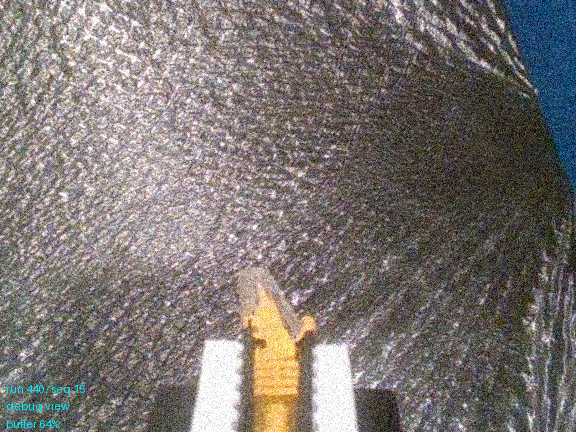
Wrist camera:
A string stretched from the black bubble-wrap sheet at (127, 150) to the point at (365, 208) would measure 128 mm.
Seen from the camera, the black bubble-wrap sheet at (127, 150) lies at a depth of 391 mm.
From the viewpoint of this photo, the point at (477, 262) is 404 mm away.
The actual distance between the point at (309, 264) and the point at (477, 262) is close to 90 mm.
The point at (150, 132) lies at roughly 395 mm from the camera.
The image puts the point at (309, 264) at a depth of 391 mm.
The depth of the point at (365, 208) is 402 mm.
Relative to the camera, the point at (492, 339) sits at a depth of 395 mm.
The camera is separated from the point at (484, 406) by 385 mm.
